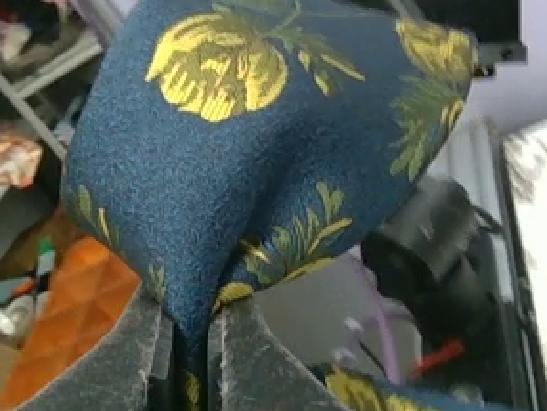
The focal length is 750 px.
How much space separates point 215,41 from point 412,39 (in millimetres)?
44

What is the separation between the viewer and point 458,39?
0.529 feet

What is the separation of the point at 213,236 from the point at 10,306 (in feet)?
8.006

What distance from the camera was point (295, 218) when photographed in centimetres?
12.8

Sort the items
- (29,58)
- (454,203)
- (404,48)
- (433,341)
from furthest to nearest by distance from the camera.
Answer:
(29,58) → (433,341) → (454,203) → (404,48)

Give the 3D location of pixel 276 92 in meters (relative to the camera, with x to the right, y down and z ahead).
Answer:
(0.000, -0.019, 0.126)

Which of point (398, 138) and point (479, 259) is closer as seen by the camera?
point (398, 138)

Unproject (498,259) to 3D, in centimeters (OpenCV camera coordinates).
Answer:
(20.1, 4.8, 68.4)

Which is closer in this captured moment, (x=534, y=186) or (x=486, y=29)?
(x=486, y=29)

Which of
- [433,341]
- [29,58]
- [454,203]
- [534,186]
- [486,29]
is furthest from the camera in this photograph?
[29,58]

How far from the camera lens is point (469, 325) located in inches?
24.24

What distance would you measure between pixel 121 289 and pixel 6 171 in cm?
171.1

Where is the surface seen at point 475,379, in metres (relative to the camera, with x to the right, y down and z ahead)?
(0.155, 0.134, 0.590)

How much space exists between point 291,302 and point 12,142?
6.220 ft

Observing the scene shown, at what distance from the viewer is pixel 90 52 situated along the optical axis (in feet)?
7.442

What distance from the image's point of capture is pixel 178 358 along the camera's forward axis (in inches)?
3.89

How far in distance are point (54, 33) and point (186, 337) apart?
233.9 centimetres

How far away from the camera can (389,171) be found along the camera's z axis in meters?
0.138

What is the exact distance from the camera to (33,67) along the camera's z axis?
92.16 inches

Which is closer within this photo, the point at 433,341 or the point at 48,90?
the point at 433,341

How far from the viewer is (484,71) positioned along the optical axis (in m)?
0.342

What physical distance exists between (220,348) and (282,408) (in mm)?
21

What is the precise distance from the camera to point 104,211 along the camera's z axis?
13.0 centimetres
